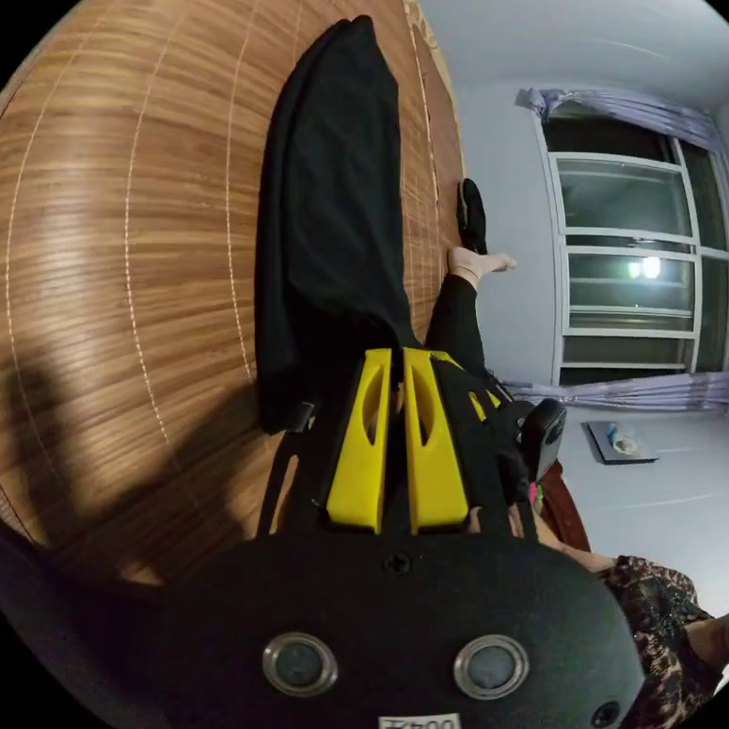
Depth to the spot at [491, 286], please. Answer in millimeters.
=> 2519 mm
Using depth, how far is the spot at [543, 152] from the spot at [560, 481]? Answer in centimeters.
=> 323.2 cm
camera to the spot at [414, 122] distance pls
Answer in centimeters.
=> 59.9 cm
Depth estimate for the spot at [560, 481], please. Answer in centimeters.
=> 156.0 cm
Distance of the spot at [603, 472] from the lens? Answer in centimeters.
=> 153.2 cm
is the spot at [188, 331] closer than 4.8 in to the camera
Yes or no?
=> No
